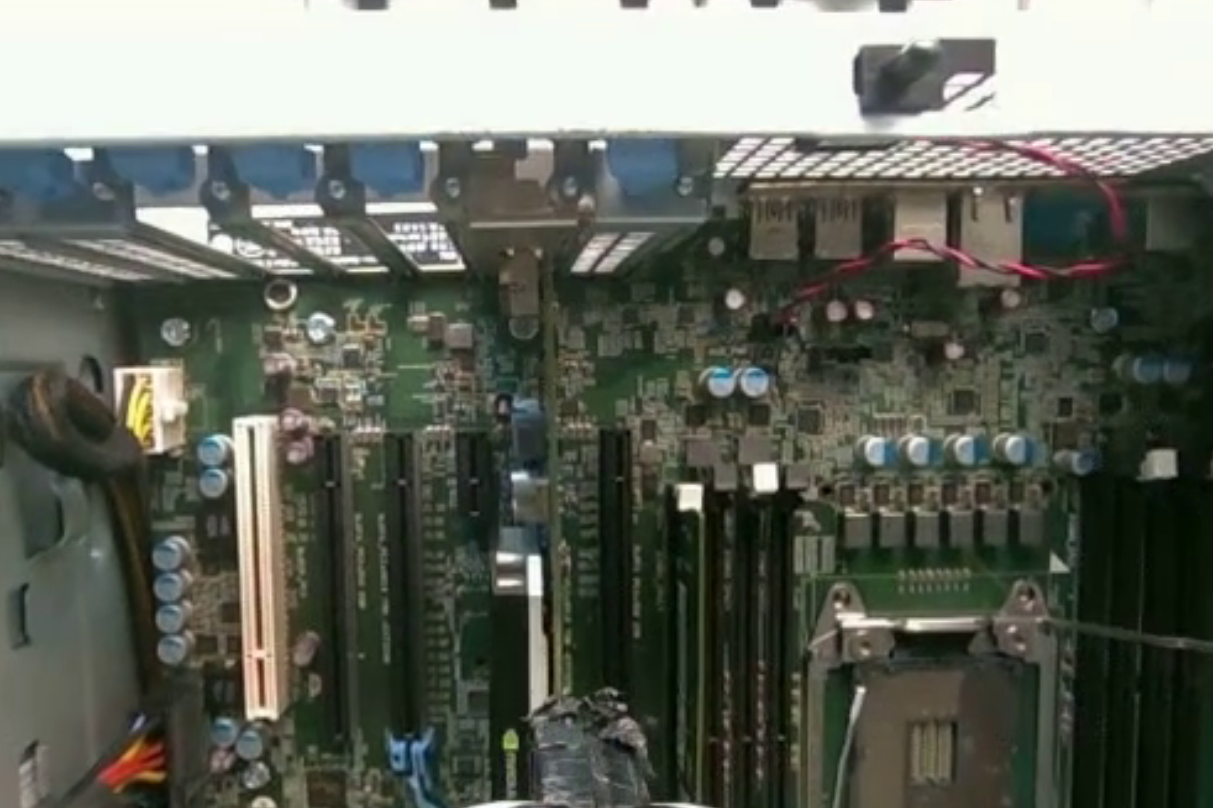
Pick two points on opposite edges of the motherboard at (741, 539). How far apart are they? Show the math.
Physical size ≈ 27.6 cm
Endpoints: (153, 531), (1084, 545)
Apparent size = √((1084 - 153)² + (545 - 531)²) = 931 px
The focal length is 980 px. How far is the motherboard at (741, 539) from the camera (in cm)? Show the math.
Distance from the camera = focal length · physical size / apparent size = 980 · 27.6 / 931 = 29.1 cm
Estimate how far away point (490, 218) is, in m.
0.172
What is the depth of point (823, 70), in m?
0.130
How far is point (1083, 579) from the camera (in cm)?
29.0
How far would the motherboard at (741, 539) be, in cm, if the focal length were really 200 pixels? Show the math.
Distance from the camera = focal length · physical size / apparent size = 200 · 27.6 / 931 = 5.9 cm
